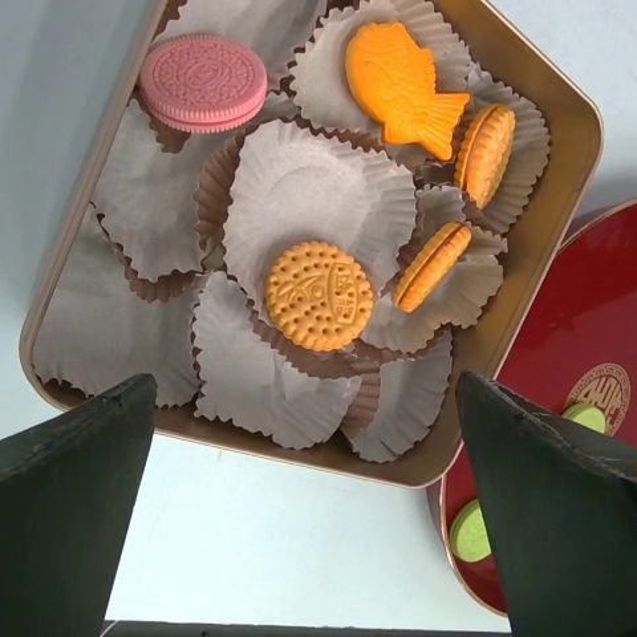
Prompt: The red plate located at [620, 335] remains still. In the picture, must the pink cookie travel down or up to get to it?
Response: Down

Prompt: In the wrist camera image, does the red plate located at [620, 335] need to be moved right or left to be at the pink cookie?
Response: Left

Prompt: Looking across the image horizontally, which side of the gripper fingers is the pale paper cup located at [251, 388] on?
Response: Left

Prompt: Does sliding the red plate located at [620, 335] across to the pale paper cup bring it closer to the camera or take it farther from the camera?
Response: Closer

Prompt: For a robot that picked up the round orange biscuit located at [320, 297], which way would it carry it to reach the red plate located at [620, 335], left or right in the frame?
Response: Right

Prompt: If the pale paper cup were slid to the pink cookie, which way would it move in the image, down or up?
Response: Up

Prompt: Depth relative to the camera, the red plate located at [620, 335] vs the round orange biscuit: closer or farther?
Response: Farther

